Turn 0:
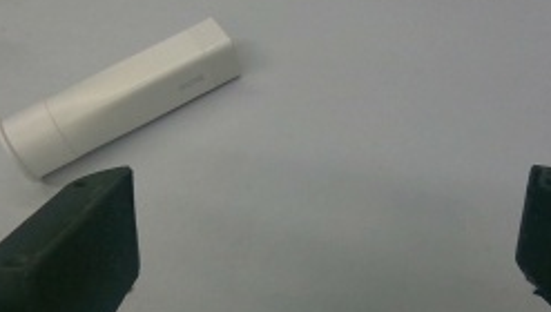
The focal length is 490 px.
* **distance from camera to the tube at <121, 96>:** 173mm
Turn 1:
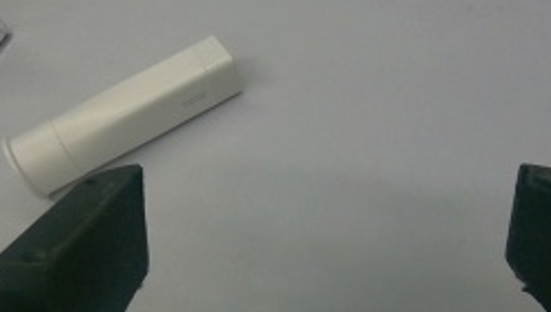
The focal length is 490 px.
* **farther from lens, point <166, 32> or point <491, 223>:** Point <166, 32>
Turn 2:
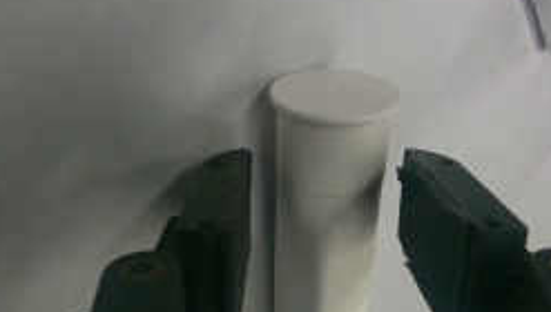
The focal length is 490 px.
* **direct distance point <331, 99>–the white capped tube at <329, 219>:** 22mm
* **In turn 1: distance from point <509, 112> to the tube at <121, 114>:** 141mm
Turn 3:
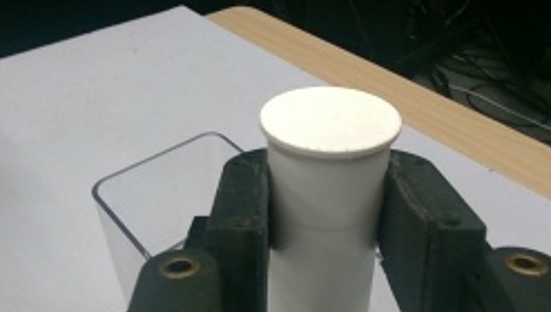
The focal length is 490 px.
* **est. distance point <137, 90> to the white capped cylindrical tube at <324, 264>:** 367mm
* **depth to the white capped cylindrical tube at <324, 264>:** 97mm
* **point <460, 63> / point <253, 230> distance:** 1871mm
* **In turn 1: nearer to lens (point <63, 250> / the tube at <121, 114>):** Point <63, 250>
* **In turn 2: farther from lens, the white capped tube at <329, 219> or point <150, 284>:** The white capped tube at <329, 219>
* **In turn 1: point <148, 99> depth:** 178mm
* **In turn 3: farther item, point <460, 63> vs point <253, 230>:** Point <460, 63>
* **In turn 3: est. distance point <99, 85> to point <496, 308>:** 420mm
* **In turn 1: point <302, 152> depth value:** 179mm
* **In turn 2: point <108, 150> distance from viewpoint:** 92mm
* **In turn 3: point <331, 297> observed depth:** 104mm
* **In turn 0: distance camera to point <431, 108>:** 177mm
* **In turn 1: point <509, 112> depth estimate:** 174mm
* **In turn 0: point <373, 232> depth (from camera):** 154mm
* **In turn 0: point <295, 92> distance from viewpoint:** 189mm
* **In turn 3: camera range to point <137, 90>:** 430mm
